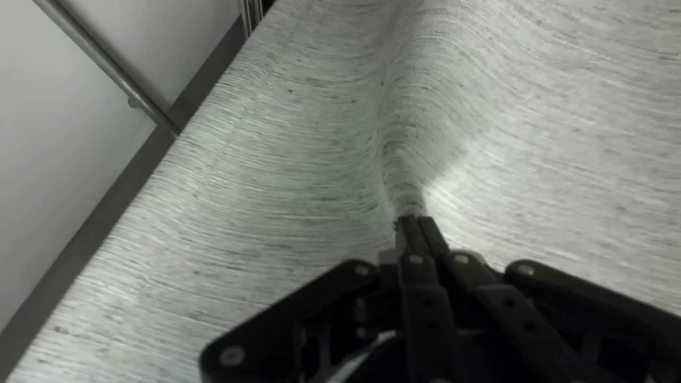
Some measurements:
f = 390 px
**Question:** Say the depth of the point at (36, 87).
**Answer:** 1167 mm

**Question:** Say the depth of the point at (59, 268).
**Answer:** 1492 mm

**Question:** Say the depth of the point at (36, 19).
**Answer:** 1096 mm

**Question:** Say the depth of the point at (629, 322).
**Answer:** 97 mm

